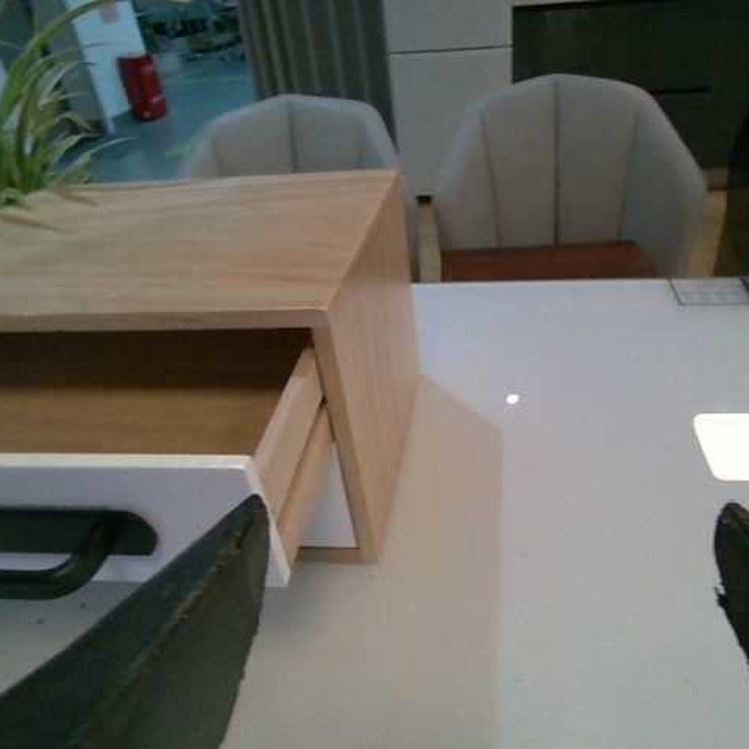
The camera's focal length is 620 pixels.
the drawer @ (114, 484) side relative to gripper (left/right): left
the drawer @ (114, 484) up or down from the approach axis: down
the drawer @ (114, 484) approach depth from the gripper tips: 0.131 m
